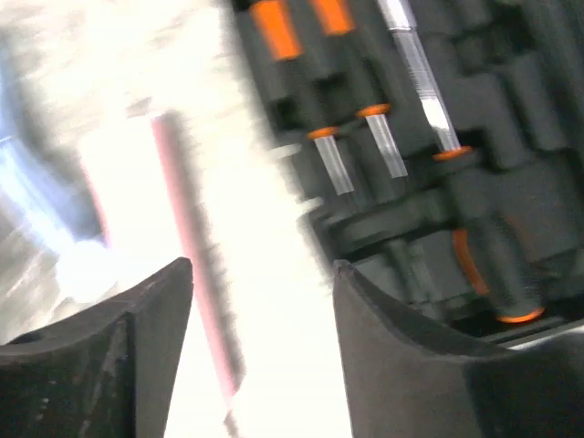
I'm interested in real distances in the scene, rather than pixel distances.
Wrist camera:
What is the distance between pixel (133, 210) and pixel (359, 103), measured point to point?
approximately 16.7 cm
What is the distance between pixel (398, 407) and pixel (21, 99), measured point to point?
approximately 31.4 cm
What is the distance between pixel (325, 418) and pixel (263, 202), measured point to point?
approximately 15.6 cm
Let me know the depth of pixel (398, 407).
approximately 6.9 cm
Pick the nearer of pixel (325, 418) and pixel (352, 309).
pixel (352, 309)
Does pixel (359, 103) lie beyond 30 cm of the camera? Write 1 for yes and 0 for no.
0
